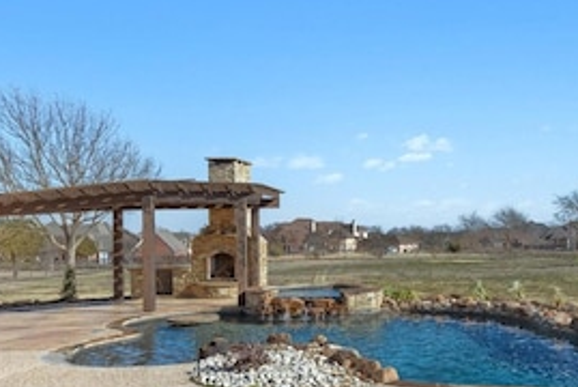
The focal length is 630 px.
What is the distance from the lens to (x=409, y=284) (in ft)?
63.9

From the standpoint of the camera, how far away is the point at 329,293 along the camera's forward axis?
17943 millimetres

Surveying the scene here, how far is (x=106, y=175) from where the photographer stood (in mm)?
27169

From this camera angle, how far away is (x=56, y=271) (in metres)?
37.7

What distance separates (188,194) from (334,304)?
426 cm

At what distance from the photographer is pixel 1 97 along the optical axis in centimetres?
2605

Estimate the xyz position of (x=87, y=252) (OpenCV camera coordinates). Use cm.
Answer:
(-1247, 406, 4458)

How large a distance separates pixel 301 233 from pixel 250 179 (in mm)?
47914

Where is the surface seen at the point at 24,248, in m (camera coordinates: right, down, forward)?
(-12.59, 2.93, 34.97)

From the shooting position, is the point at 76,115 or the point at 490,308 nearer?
the point at 490,308

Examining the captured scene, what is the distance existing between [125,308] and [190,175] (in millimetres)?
13188

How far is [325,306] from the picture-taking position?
14.9 meters

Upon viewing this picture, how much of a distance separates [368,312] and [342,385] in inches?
336

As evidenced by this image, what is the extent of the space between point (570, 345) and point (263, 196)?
9.12m

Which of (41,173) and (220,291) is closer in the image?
(220,291)

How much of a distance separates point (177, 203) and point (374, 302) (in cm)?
570

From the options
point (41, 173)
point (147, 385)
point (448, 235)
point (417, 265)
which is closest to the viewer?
point (147, 385)

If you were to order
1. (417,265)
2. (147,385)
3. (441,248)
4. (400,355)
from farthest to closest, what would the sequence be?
(441,248) > (417,265) > (400,355) > (147,385)

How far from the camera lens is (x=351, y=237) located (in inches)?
2560

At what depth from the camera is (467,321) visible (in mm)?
13405

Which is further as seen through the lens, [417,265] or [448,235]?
[448,235]

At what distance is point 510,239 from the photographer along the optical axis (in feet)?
182

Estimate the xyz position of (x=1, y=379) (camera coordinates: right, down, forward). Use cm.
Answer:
(-329, 226, 831)
